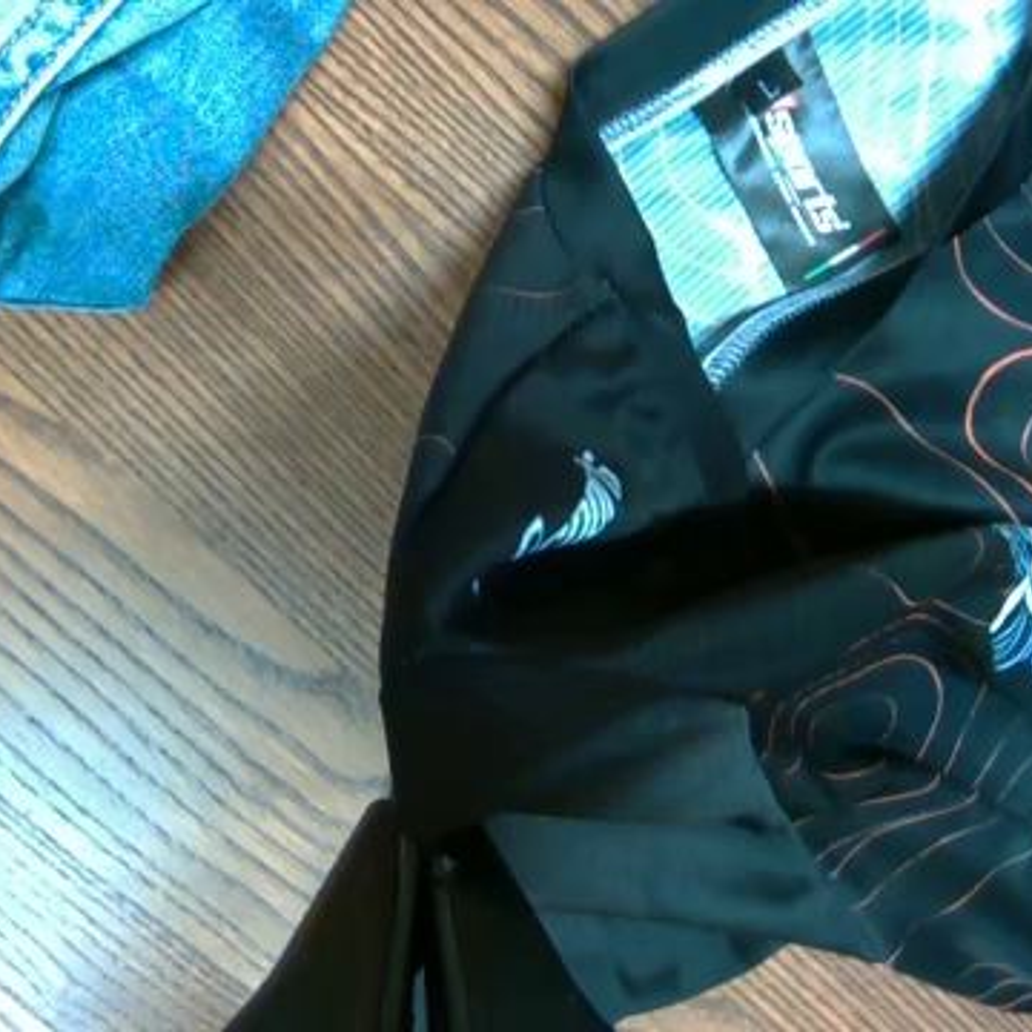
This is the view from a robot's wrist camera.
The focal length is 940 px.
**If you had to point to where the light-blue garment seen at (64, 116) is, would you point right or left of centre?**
Left

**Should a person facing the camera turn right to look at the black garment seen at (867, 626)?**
No

